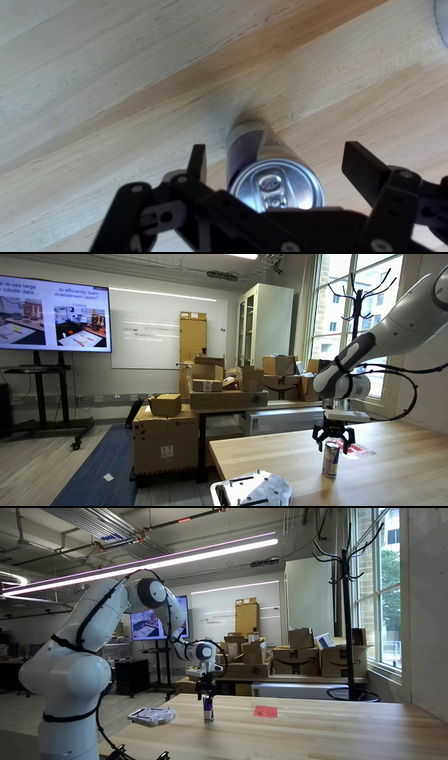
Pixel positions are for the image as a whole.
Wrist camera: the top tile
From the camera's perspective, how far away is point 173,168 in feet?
0.859

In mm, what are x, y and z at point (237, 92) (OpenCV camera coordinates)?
(11, -33, 250)

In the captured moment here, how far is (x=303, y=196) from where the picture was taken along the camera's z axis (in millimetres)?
142

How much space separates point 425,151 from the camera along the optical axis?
263mm

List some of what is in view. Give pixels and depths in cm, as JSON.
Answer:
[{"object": "can", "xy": [271, 171], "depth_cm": 13.6}]

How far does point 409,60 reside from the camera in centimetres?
24.8

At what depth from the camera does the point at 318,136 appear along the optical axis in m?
0.259

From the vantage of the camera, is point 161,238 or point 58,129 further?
point 161,238

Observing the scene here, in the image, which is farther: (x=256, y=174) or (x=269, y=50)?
(x=269, y=50)

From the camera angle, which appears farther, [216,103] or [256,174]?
[216,103]

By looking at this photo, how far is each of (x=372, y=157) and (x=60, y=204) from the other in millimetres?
289

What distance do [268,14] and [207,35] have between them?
6.0 centimetres

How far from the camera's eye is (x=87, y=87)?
0.810 feet

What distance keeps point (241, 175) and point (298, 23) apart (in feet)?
0.561

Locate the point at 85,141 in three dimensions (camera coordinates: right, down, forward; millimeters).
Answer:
(-140, 14, 256)

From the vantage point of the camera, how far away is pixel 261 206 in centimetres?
13.7

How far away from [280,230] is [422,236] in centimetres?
30.3

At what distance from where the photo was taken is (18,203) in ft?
0.874
